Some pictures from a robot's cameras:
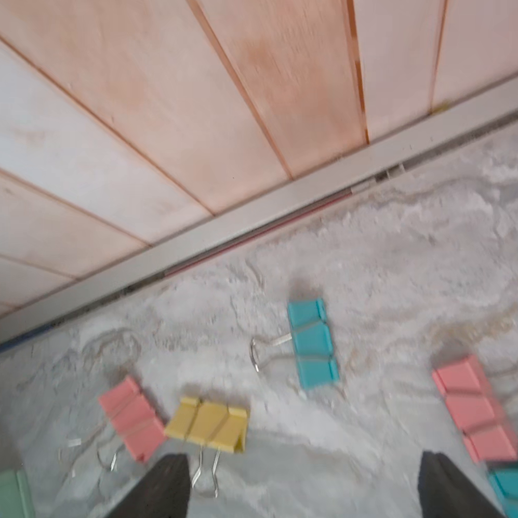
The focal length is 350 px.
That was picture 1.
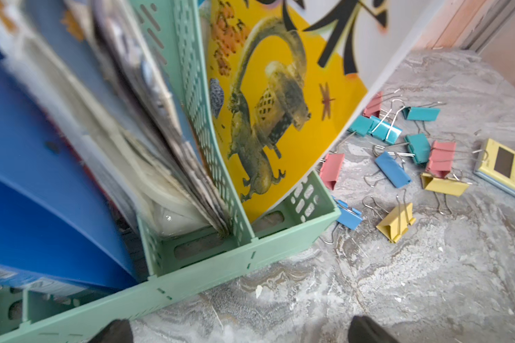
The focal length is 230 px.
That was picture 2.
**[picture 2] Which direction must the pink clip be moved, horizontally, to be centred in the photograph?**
left

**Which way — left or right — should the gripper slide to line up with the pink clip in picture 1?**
right

